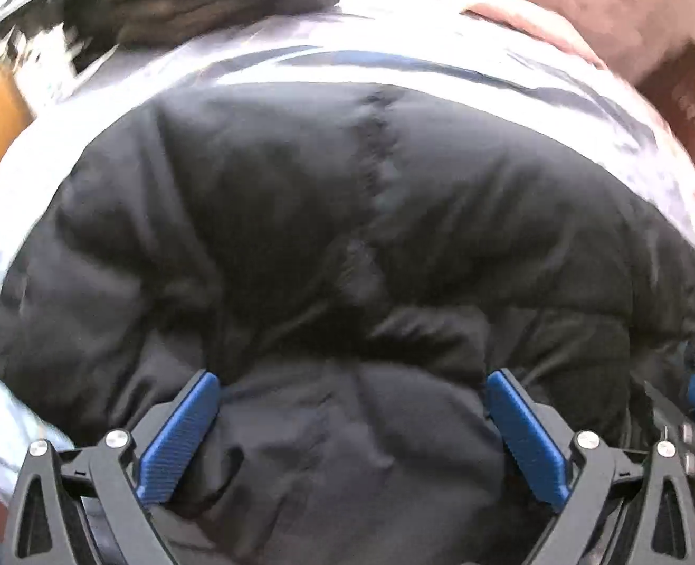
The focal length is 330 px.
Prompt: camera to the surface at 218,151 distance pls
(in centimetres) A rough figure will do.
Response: Around 11 cm

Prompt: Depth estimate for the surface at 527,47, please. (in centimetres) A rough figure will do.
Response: Around 68 cm

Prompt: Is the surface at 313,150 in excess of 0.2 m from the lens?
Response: No

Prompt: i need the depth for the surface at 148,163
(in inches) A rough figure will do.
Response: Around 4 in

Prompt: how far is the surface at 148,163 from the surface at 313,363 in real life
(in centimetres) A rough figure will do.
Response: Around 11 cm

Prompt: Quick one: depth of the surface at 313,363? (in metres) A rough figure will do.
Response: Around 0.12 m

